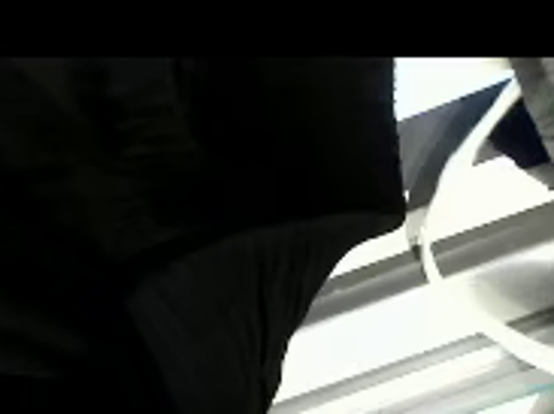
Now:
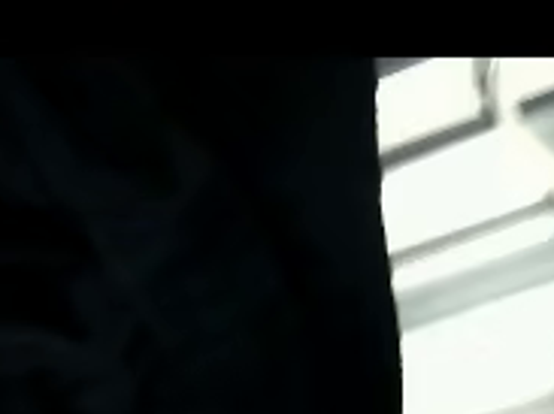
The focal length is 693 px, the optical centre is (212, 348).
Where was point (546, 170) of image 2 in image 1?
[476, 303]
